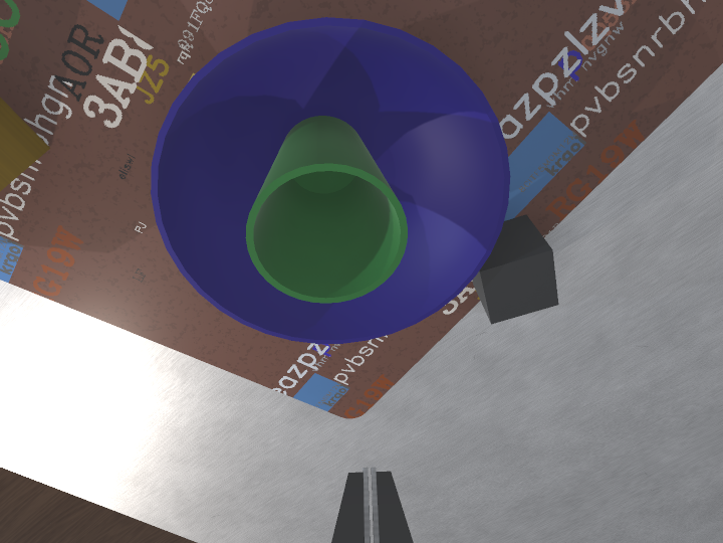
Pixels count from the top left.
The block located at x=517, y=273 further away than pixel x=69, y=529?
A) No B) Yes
A
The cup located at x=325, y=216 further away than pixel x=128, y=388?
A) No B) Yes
A
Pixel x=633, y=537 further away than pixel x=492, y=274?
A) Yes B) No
A
